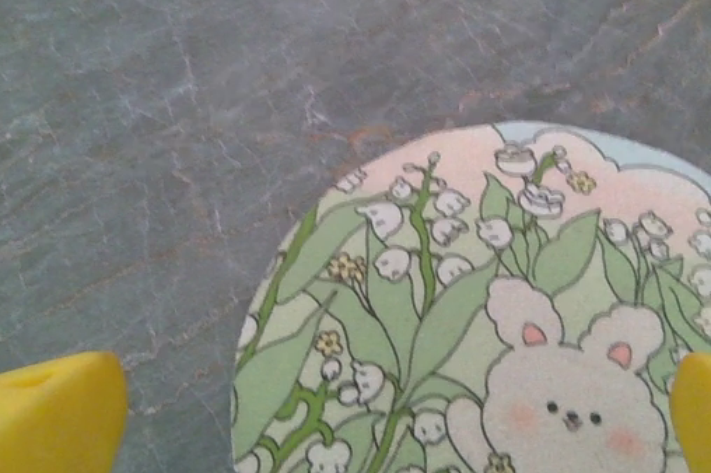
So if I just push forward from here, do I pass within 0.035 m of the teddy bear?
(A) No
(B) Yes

(A) No

